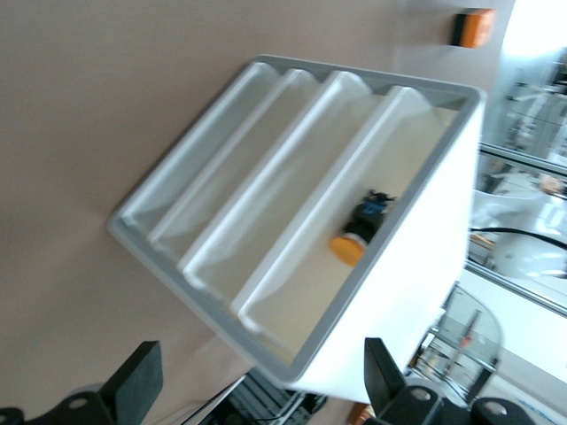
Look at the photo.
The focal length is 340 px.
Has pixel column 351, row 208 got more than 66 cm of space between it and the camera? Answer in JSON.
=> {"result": false}
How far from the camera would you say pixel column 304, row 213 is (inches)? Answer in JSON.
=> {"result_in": 11.2}
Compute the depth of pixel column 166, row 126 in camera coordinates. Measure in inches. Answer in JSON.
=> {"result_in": 15.6}
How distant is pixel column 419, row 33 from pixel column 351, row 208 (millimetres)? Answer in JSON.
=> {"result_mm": 583}
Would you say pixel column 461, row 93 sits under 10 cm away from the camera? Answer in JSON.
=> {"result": false}
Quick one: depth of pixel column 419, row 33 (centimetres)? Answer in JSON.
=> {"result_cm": 72.1}
